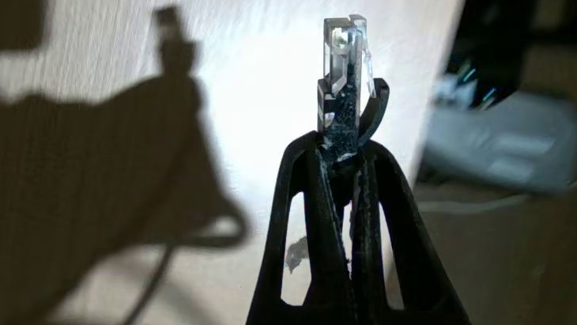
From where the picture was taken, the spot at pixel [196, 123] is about 0.211 metres away.
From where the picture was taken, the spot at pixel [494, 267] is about 1.084 metres away.
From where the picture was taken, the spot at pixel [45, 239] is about 0.205 metres away.
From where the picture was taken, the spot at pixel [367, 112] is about 0.114 metres away.
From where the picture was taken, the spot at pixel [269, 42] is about 0.211 metres away.
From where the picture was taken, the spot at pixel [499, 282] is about 1.093 metres away.
